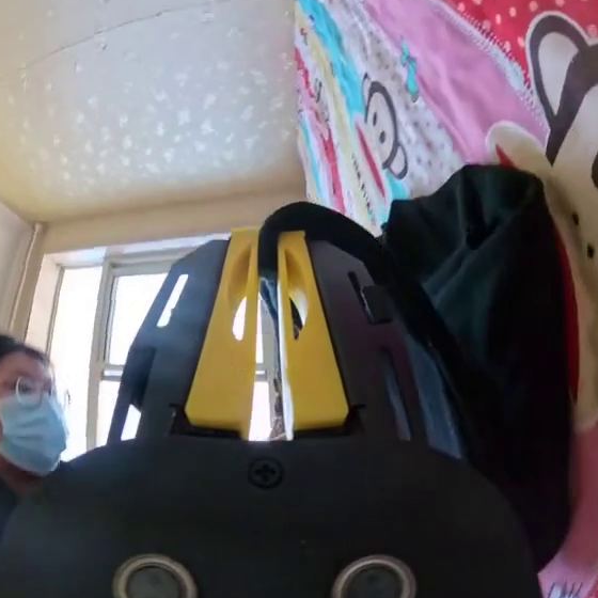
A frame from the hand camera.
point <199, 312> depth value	8.2 cm.
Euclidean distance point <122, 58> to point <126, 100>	25.0 cm.
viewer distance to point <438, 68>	20.6 cm.
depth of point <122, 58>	84.2 cm.
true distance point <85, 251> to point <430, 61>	249.1 cm.
